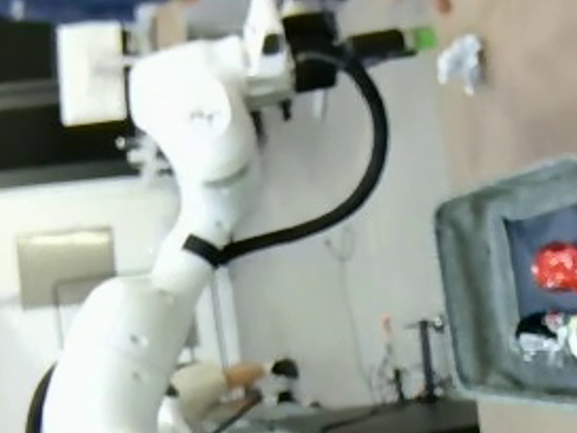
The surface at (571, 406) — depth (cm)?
62.7 cm
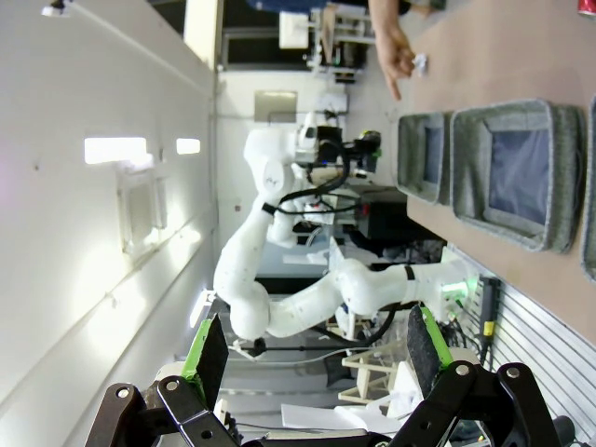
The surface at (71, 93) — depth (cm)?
185.1 cm
